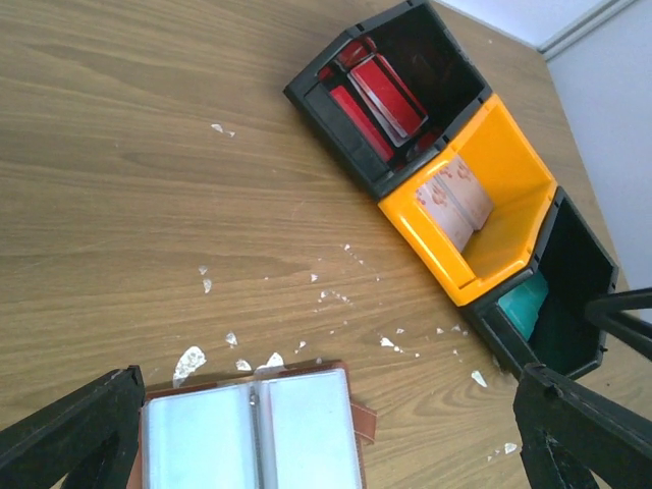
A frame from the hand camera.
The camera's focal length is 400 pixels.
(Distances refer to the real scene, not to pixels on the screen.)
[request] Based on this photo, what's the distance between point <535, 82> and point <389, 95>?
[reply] about 40.6 cm
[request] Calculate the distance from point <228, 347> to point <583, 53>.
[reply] about 82.1 cm
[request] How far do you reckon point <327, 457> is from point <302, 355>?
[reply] about 6.9 cm
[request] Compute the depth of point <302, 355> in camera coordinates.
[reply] about 28.9 cm
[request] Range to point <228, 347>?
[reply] about 26.2 cm
